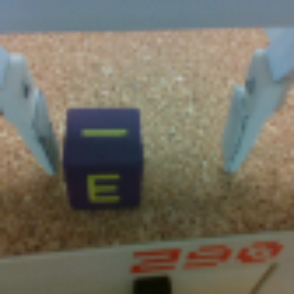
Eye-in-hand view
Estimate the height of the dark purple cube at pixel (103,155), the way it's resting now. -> About 0.037 meters
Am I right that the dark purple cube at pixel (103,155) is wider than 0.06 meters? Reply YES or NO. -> NO
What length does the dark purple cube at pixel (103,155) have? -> About 0.046 meters
